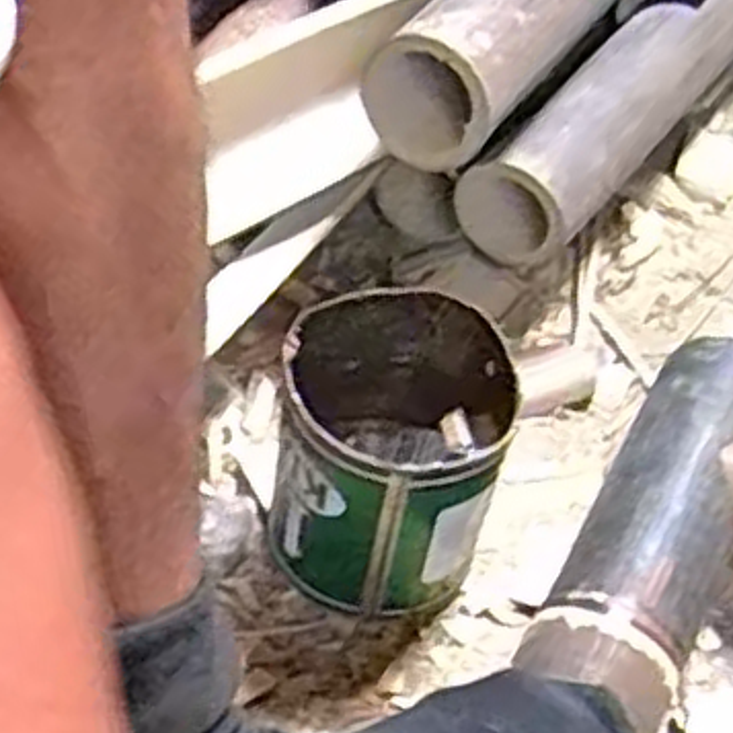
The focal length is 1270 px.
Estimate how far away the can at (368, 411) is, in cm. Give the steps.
Opposite edges: (392, 287), (392, 618)
Actual size ≈ 14.8 cm
Size in pixels = 618 - 287 = 331 px
Distance from the camera = focal length * actual size / size in pixels = 1270 * 14.8 / 331 = 56.8 cm
